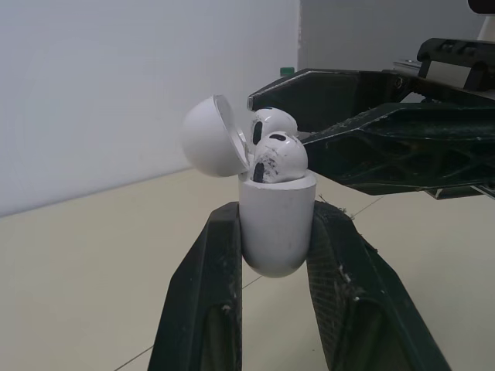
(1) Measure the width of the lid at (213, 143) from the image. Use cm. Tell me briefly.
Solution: The estimated width of the lid at (213, 143) is 1.6 cm.
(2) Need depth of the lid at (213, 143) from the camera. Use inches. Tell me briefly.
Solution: In camera coordinates, the lid at (213, 143) has a depth of 3.0 in.
